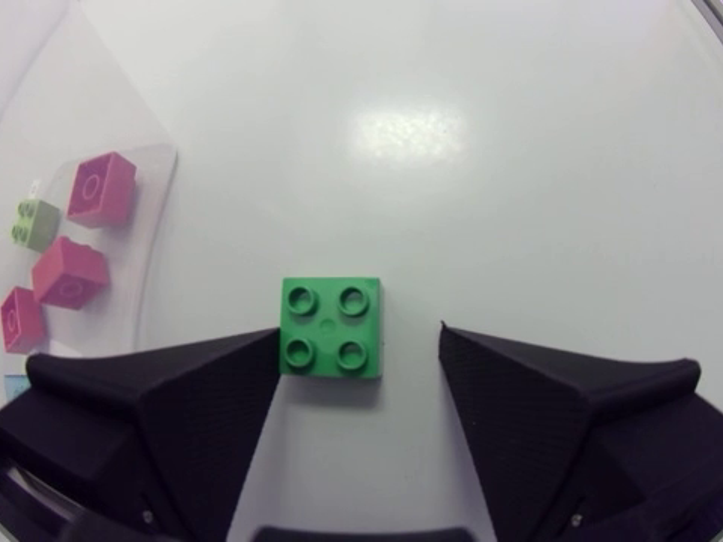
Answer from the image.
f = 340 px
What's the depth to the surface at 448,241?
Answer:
0.123m.
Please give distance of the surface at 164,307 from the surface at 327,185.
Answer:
0.090m.
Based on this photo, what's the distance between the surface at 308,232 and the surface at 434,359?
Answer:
0.067m.
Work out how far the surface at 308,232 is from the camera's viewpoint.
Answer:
0.131m.
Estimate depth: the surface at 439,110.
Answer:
0.135m.
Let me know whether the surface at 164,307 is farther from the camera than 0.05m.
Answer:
Yes.
